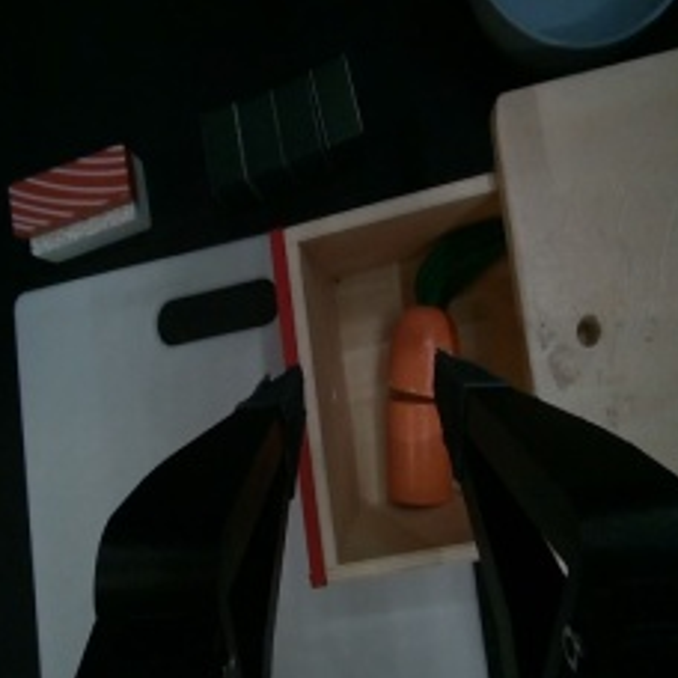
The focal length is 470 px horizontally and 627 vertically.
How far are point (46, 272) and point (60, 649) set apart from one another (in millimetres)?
188

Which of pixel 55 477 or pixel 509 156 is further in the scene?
pixel 55 477

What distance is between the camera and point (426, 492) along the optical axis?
9.42 inches

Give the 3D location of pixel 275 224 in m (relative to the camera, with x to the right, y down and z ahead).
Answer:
(-0.042, -0.057, 0.308)

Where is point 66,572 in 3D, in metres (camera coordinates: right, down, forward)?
(-0.175, 0.112, 0.303)

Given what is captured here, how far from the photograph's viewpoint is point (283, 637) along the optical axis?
28.1 centimetres

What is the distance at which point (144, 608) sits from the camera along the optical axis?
0.233 feet

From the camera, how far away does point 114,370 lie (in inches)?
12.17

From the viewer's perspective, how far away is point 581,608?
7.4 centimetres

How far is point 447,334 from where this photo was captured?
0.249 metres

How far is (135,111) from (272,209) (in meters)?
0.118

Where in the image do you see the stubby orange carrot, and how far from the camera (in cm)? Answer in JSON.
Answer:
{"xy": [417, 405], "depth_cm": 24.2}

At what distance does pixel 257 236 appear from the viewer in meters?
0.308

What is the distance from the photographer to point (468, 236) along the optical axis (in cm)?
24.3

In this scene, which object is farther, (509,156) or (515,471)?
(509,156)

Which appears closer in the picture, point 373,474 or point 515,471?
point 515,471

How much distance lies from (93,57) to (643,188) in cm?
35.8

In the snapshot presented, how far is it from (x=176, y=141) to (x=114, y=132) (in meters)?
0.048
